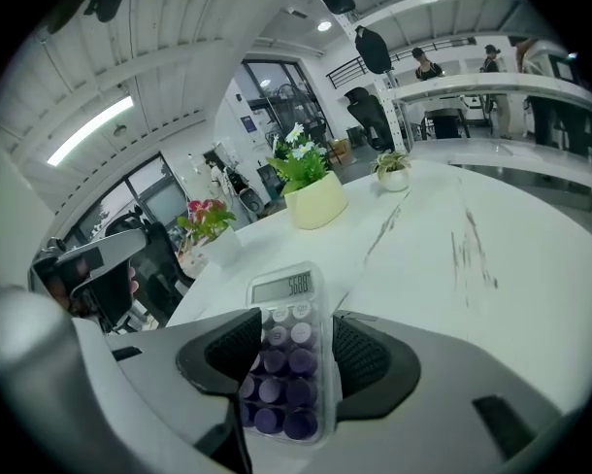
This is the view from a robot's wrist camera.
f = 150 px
**Question:** what is distance of pixel (219,262) to the camera
Measure in m.
**Answer:** 0.30 m

**Question:** Note to self: check how much farther pixel (342,133) is from the camera than pixel (179,237). Measure in m.
**Answer:** 2.27 m

**Question:** What's farther from the viewpoint: pixel (176,135) or pixel (393,285)?
**Answer:** pixel (176,135)

**Question:** Checking: how far is pixel (199,174) from my camera right now in m?
**Answer:** 2.32 m

**Question:** Pixel (187,168) is how far from the camera in m?
**Answer:** 2.17 m

**Question:** What distance separates pixel (187,168) from pixel (199,174) in m?
**Answer:** 0.24 m

**Question:** Tell me how far it is between pixel (219,262) and pixel (342,133). Measure in m.
**Answer:** 6.53 m

**Question:** Measure how far pixel (179,237) and pixel (176,135) are from each other. Measure in m.
**Answer:** 2.17 m

